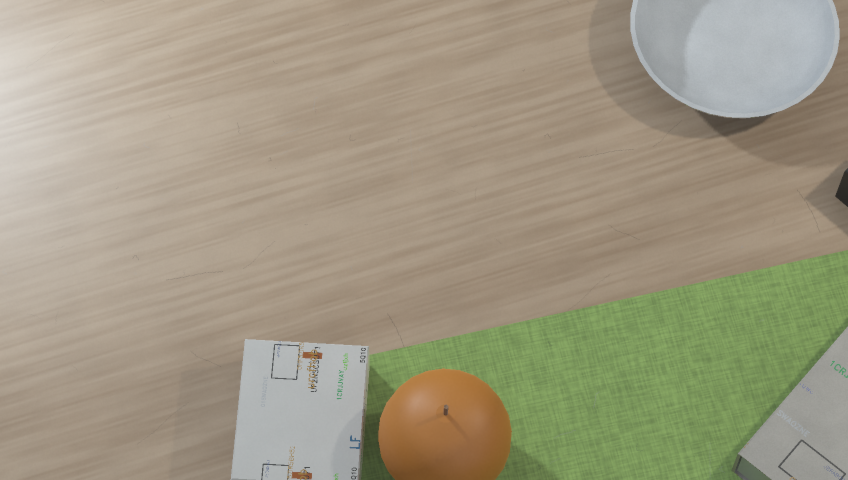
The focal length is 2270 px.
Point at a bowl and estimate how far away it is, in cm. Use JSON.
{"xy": [736, 51], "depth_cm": 142.9}
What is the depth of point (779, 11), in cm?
143.8
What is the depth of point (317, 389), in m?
1.299
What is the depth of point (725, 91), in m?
1.416
